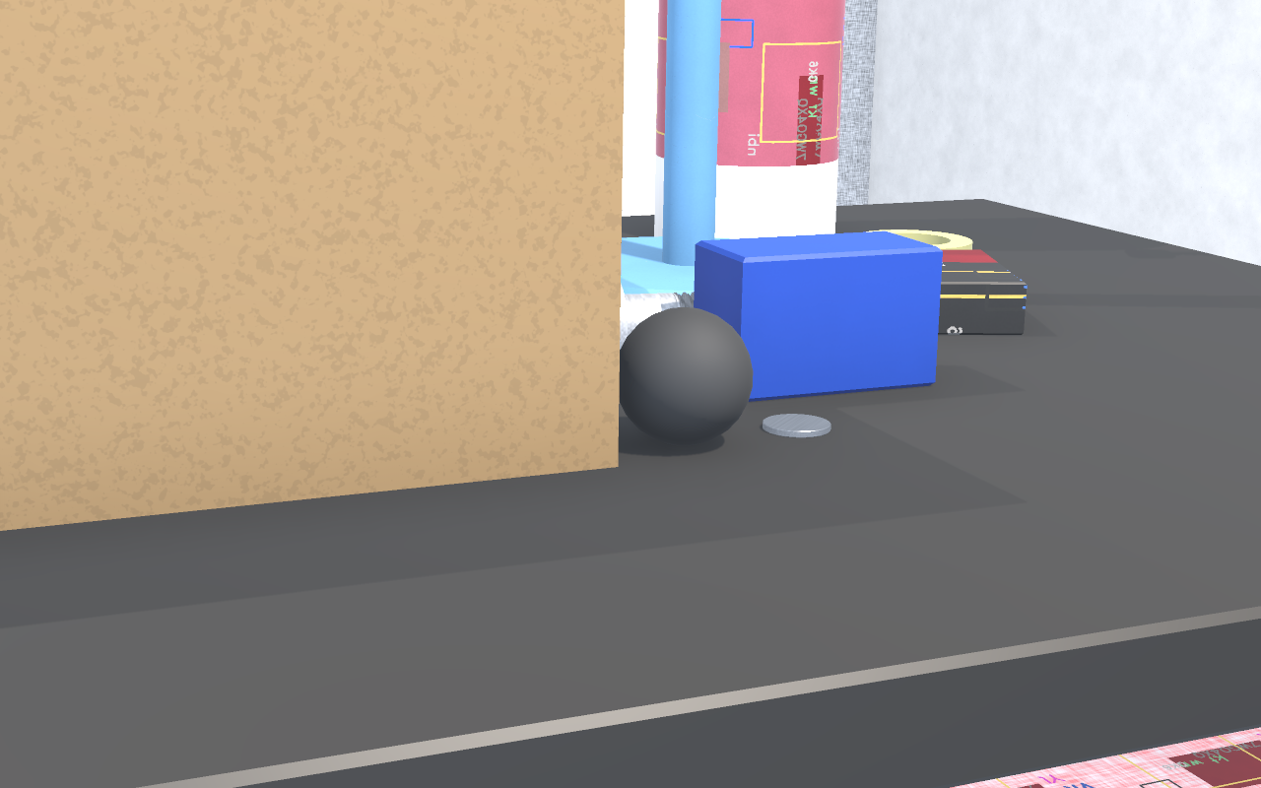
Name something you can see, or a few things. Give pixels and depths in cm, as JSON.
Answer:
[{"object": "ball", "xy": [684, 376], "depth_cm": 51.1}, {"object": "block", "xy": [827, 309], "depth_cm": 58.6}]

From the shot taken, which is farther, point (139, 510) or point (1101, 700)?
point (139, 510)

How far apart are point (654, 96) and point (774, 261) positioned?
787 millimetres

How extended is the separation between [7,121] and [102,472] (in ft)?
0.290

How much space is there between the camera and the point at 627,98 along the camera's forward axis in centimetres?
133.3

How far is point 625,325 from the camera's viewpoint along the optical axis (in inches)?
23.91

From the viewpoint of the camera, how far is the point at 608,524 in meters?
0.461

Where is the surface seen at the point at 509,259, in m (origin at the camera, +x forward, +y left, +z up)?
(0.484, 0.032, 0.035)

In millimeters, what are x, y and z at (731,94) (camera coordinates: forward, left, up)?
(839, -46, 137)

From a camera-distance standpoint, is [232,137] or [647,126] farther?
[647,126]

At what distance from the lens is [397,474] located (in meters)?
0.486

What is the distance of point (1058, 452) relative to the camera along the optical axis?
0.533m

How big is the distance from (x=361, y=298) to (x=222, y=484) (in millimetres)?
59

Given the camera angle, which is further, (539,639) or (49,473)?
(49,473)

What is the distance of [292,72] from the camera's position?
451 mm

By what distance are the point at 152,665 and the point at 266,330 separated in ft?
0.385

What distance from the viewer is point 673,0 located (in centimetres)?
71.8

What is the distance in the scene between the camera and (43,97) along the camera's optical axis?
0.430 metres
